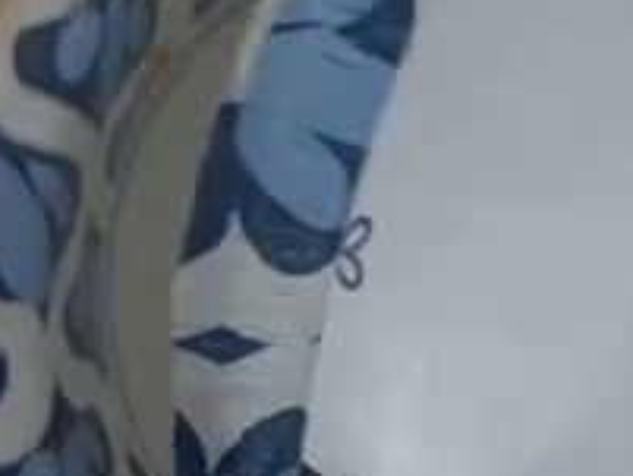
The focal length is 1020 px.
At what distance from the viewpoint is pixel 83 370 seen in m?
0.134

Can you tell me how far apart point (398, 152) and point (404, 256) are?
1.9 centimetres

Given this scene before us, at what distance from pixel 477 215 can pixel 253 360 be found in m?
0.115

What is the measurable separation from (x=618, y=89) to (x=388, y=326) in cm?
6.2

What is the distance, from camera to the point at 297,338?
0.300 feet

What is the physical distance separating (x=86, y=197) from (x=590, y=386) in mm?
121

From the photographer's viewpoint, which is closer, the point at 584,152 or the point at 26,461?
the point at 26,461

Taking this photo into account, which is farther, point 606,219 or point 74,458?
point 606,219

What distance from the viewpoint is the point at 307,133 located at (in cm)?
9.1

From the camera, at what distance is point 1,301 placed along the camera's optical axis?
125 mm

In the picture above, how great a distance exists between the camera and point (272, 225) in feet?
0.296

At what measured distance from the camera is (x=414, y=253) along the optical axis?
19.5 cm

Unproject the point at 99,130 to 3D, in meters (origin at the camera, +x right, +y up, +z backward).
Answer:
(-0.028, 0.014, -0.131)

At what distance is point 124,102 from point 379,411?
0.088 meters

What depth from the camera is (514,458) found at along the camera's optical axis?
0.682 ft

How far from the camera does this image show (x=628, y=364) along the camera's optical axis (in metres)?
0.216

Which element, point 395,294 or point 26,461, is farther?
point 395,294

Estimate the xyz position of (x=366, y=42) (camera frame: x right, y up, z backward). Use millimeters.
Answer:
(4, 17, -93)

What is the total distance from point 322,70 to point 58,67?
1.86 inches

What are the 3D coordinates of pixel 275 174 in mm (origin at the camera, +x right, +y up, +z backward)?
(-4, 5, -90)

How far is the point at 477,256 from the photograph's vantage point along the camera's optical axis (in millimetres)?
201
